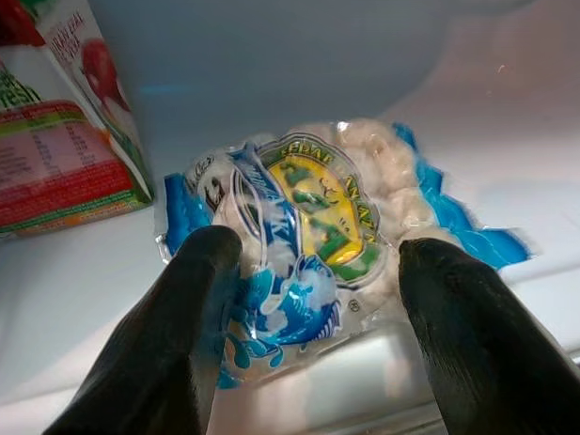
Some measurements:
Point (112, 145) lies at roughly 0.122m from the camera.
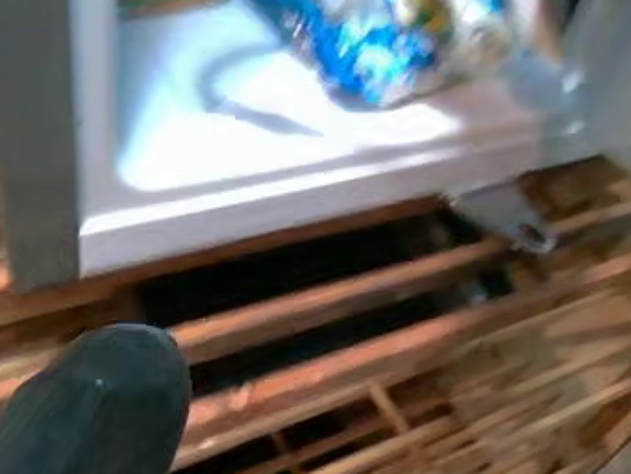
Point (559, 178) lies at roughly 0.363m from the camera.
